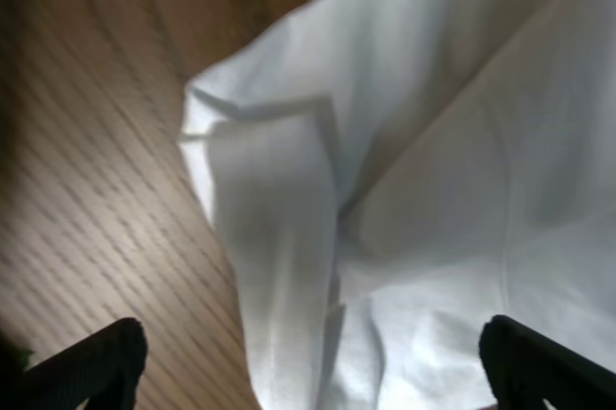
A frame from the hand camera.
How deep is the white cloth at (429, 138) relative to the fingertips, in the gripper's pointing direction?

0.055 m

Do we move right or left to line up with the white cloth?

right

quick one: wrist camera frame, up or down for the fingers to point at the white cloth

up

